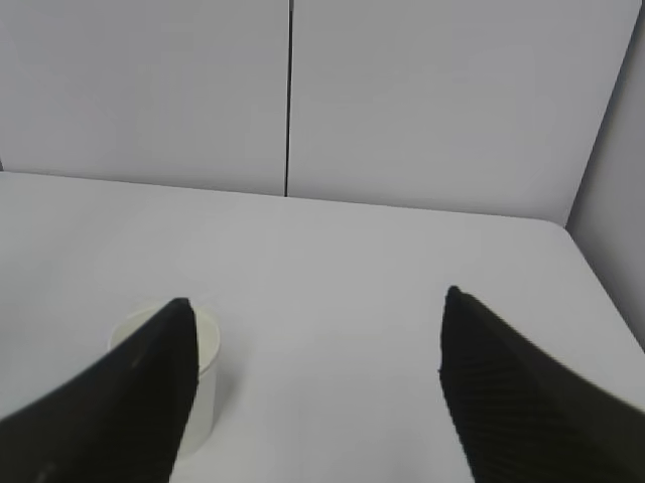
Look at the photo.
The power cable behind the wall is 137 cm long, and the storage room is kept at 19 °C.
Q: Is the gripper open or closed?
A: The gripper is open.
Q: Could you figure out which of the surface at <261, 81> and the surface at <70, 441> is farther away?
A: the surface at <261, 81>
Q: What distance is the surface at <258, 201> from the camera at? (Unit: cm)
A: around 64.3 cm
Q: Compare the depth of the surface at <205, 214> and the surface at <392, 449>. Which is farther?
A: the surface at <205, 214>
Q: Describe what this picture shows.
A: A white cylindrical object stands on a plain white surface near the left one of two dark gripper fingers, with pale grey panels behind.
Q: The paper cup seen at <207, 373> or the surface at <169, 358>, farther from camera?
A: the paper cup seen at <207, 373>
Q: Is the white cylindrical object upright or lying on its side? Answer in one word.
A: Upright
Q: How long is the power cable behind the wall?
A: The power cable is 137 cm long.
